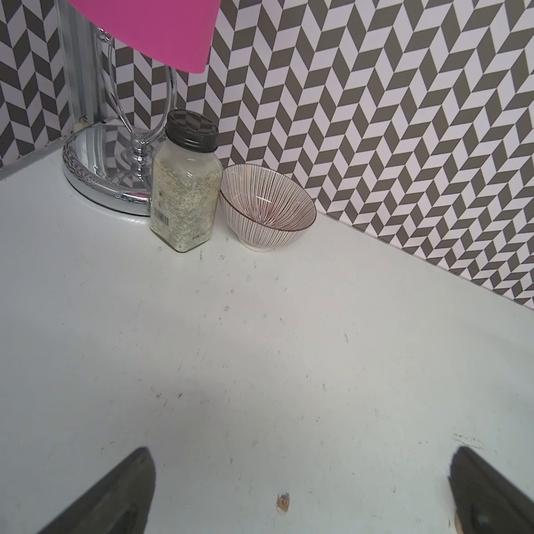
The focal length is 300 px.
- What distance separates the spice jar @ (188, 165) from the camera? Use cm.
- It's roughly 25.7 cm from the lens.
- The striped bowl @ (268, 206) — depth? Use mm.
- Its depth is about 385 mm.
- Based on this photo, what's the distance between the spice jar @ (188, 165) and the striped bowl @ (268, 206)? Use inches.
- Just about 5.5 in.
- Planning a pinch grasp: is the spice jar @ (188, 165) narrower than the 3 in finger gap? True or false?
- True
